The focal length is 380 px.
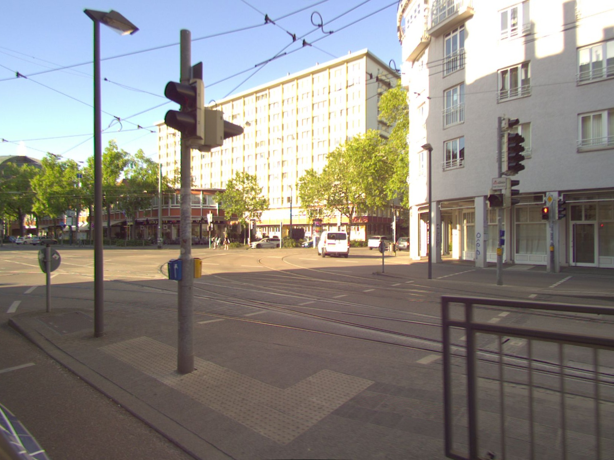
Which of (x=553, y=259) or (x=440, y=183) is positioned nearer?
(x=553, y=259)

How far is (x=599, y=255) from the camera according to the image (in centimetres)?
1782

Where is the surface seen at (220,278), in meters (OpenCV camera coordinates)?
(-4.06, 2.21, 18.11)

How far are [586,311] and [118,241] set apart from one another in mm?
72806

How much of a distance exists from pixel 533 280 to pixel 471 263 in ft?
17.0

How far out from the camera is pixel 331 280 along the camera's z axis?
17.2m

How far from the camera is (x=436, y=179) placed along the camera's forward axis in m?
21.3

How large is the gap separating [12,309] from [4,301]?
5.78 ft

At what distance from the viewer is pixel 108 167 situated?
58.1 m

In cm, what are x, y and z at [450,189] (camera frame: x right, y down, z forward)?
(760, -210, 2019)

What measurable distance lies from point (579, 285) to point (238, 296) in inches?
554

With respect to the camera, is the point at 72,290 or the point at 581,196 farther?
the point at 581,196

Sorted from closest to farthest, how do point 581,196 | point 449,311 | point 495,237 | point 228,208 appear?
1. point 449,311
2. point 581,196
3. point 495,237
4. point 228,208

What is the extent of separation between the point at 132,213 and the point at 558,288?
50.5 meters

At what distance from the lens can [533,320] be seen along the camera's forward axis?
7.92 metres

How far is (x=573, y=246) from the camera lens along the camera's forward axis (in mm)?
18469

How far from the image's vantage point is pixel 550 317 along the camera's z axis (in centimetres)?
810

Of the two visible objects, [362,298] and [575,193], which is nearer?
[362,298]

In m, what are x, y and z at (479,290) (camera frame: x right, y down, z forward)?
(6.18, 2.12, 13.73)

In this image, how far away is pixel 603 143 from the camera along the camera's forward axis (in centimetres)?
1552

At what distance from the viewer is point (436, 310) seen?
29.5 feet

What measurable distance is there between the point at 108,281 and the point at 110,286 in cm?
233

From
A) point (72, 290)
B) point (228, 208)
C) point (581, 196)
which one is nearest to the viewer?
point (72, 290)
